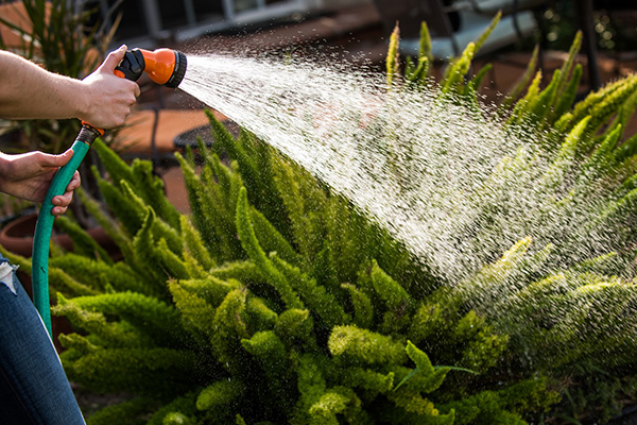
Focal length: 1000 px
Question: Does the point at 91,117 appear closer to the camera than the point at 302,327 in this picture? (yes/no)
Answer: Yes.

Question: So how far away from us is the orange spray nozzle at 154,66 in this picture? Roughly is fine. Say it as you would aloud.
Answer: One hundred twenty-two centimetres.

Question: What is the depth value of the point at 286,74? Roughly is fine. Say it as you would aloud.
Answer: One hundred fifty centimetres.

Question: The point at 329,279 closer than 340 centimetres to the lens? (yes/no)
Answer: Yes.

